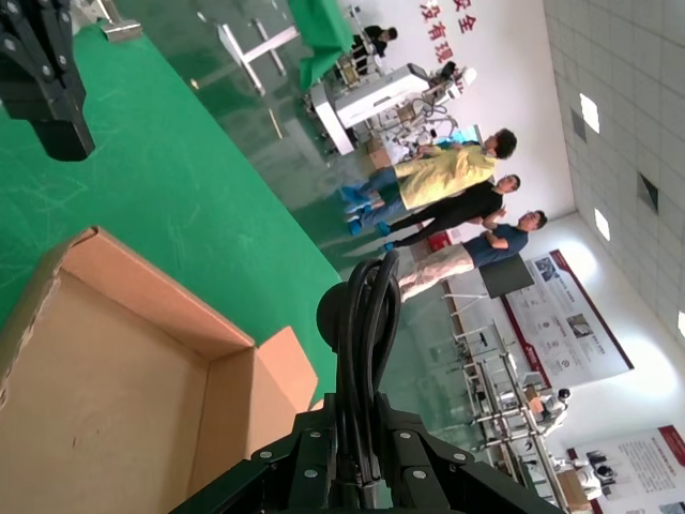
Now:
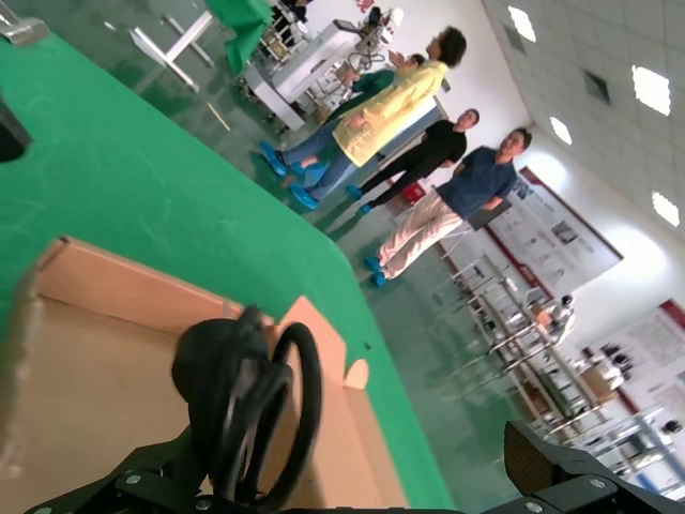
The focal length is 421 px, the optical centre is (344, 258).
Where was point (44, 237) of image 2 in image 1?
[80, 217]
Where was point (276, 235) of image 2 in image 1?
[287, 259]
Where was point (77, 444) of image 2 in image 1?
[48, 406]
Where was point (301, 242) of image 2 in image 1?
[308, 271]
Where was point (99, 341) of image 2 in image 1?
[95, 320]
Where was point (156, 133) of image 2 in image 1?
[207, 141]
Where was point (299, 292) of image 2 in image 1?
[289, 320]
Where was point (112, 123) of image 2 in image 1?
[171, 124]
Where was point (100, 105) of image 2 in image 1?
[165, 106]
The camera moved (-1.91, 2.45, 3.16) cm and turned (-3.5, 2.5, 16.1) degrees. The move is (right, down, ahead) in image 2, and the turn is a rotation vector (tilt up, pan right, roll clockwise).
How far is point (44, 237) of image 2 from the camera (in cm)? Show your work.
Match in image 1: (80, 217)
Lens distortion: small
Corrected for the turn = (80, 217) rotated by (3.5, -2.5, -16.1) degrees = (48, 270)
Disparity in y = 270 − 237 = 33 px
Pixels from centre = 270 − 258 = 12 px
Depth = (focal length × move down − pixels from centre × move ahead) / disparity = (421 × 2.45 − 12 × 3.16) / 33 = (1031.45 − 37.92) / 33 = 993.53 / 33 = 30.1 cm
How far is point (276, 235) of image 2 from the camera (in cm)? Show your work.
Match in image 1: (287, 259)
Lens distortion: small
Corrected for the turn = (287, 259) rotated by (3.5, -2.5, -16.1) degrees = (267, 252)
Disparity in y = 252 − 235 = 17 px
Pixels from centre = 252 − 258 = -6 px
Depth = (focal length × move down − pixels from centre × move ahead) / disparity = (421 × 2.45 − (-6) × 3.16) / 17 = (1031.45 − (-18.96)) / 17 = 1050.41 / 17 = 61.8 cm
